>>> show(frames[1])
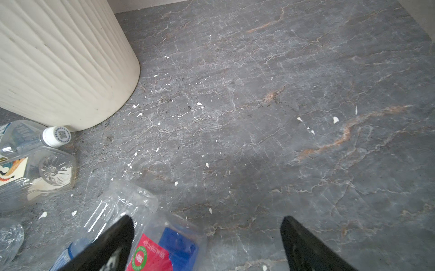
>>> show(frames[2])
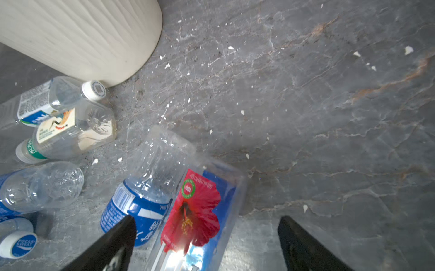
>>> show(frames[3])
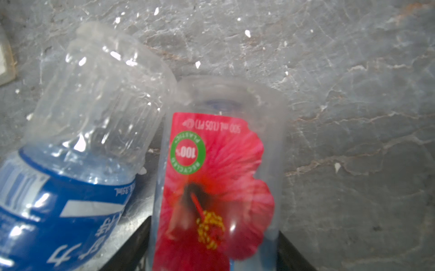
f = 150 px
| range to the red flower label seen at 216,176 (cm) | 6.0 |
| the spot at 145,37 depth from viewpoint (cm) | 13.8 |
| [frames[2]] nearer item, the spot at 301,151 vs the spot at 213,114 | spot at 301,151 |
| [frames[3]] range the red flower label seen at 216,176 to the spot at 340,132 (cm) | 12.2 |
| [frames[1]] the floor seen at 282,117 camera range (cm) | 23.3 |
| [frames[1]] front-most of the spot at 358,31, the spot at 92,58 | spot at 92,58 |
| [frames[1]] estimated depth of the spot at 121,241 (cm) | 7.1 |
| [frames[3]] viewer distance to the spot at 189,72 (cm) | 13.3 |
